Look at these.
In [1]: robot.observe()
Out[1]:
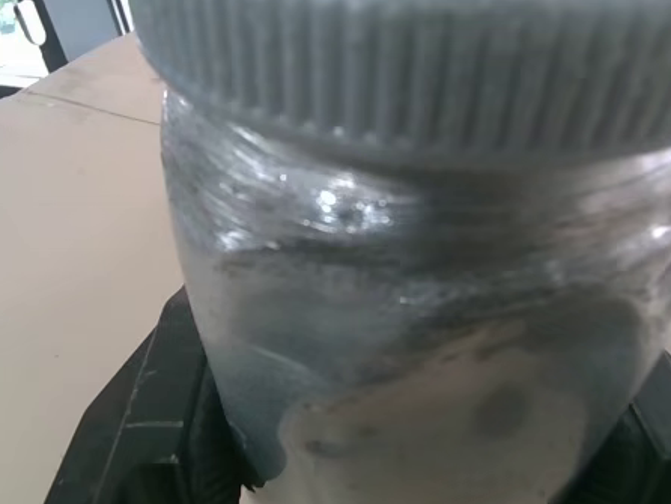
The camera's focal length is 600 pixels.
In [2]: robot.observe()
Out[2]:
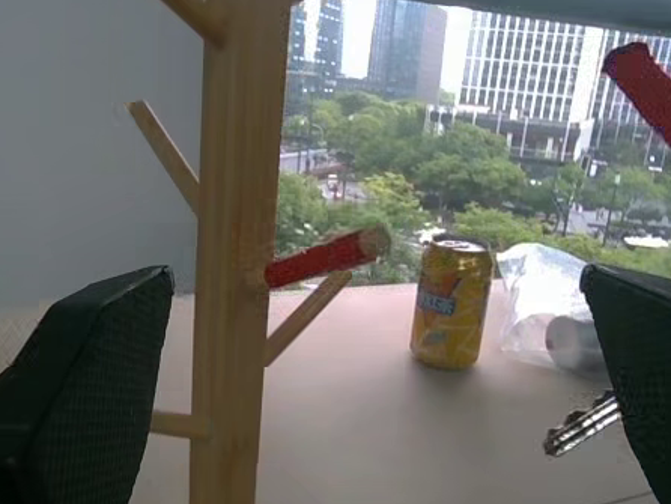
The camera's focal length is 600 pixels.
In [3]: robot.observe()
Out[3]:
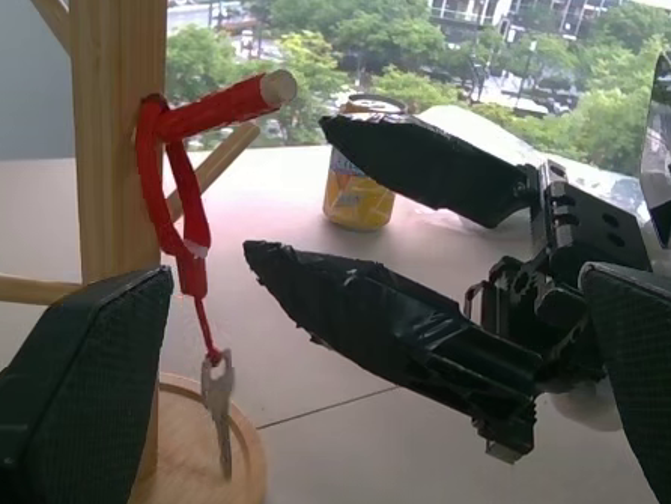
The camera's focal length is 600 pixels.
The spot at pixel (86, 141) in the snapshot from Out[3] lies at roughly 19.8 centimeters from the camera.
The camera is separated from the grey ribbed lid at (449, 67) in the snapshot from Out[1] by 4.6 centimeters.
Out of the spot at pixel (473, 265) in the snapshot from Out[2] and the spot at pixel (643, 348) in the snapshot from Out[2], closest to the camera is the spot at pixel (643, 348) in the snapshot from Out[2].
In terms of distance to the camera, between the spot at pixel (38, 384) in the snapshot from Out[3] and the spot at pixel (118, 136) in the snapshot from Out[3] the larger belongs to the spot at pixel (118, 136) in the snapshot from Out[3].
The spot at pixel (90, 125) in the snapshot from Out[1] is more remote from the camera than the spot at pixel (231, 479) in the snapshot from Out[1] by 22.0 centimeters.
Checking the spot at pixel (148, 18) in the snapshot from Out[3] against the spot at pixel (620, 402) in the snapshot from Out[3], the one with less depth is the spot at pixel (620, 402) in the snapshot from Out[3].
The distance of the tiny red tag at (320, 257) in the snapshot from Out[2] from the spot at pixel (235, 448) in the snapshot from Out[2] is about 9.1 centimeters.
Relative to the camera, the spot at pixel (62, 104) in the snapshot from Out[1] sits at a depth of 31.4 centimeters.
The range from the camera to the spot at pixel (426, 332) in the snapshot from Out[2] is 54.3 centimeters.
